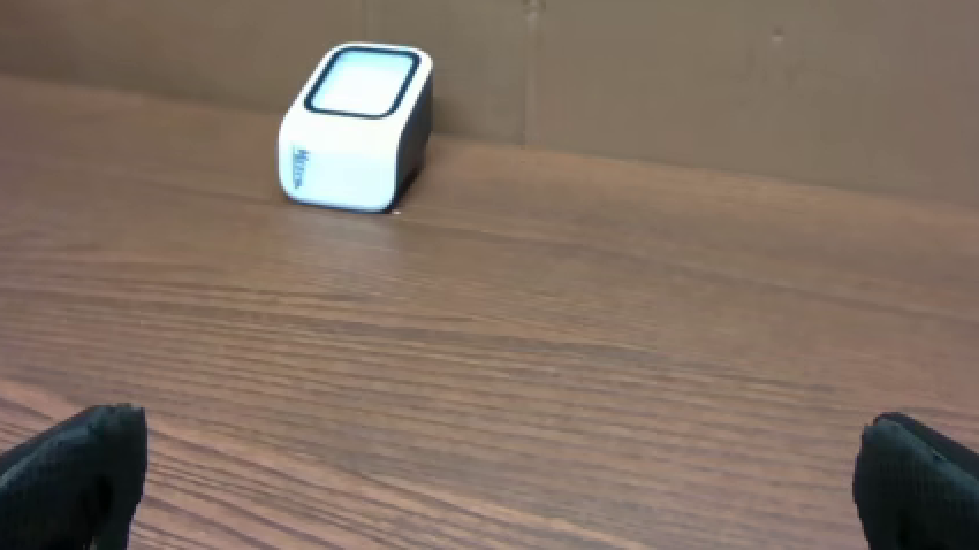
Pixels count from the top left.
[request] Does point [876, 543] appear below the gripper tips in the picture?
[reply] yes
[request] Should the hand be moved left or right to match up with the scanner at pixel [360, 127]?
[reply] left
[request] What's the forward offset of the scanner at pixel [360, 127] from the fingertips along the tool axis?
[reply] 41.1cm
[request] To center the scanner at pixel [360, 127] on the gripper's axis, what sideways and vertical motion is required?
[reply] left 10.1cm; down 11.4cm
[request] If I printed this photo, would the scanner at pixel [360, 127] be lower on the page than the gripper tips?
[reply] no
